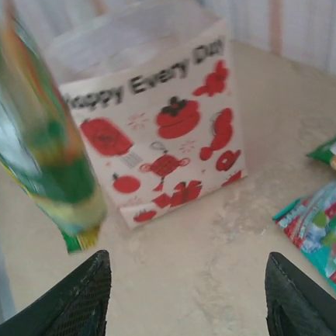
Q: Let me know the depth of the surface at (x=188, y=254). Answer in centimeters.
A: That's 43.0 cm.
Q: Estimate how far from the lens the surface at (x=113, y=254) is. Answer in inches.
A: I'd estimate 18.3 in.
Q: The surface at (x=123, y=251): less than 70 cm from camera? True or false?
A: True.
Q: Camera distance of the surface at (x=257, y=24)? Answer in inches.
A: Depth: 27.9 in.
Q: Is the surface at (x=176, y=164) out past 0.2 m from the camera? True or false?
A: True.
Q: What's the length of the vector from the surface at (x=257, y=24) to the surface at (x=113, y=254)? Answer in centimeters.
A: Best guess: 60.7 cm.
